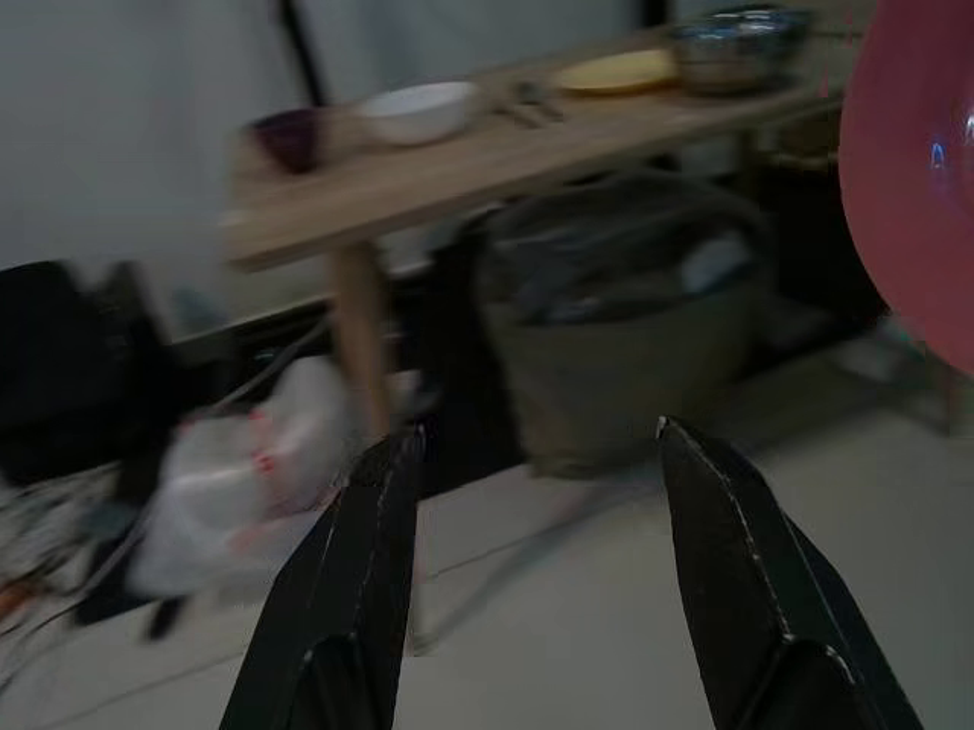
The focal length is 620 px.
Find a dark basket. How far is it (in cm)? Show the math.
Location: (632, 335)
Edge pixels: (496, 358), (772, 268)
Size in the image = sqrt((772 - 496)^2 + (358 - 268)^2) = 290 px
Actual size: about 47.4 cm
Distance = focal length * actual size / size in the image = 620 * 47.4 / 290 = 101.3 cm
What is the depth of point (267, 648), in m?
0.066
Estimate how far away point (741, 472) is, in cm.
8.6
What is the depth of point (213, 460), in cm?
108.0
